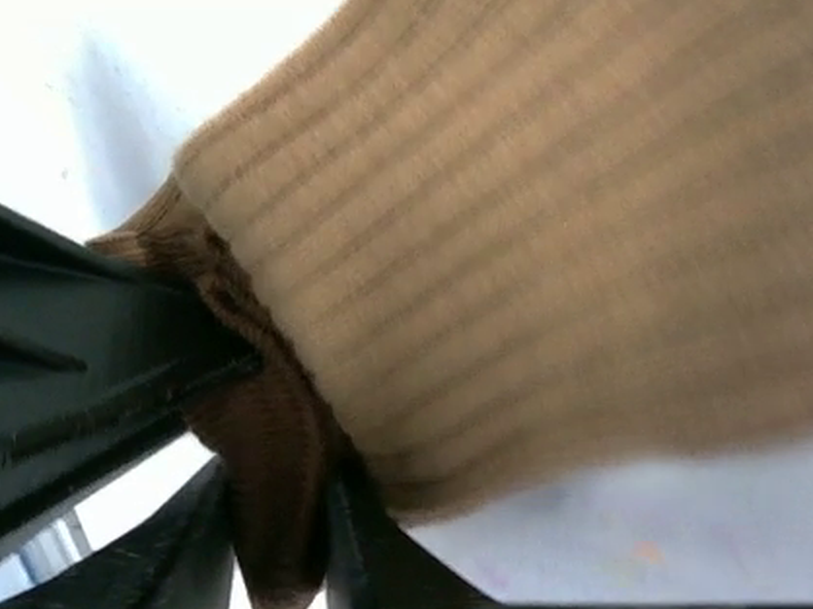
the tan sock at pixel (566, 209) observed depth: 87 mm
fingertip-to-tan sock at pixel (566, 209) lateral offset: 35 mm right
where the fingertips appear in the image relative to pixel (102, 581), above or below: above
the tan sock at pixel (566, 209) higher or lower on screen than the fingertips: higher
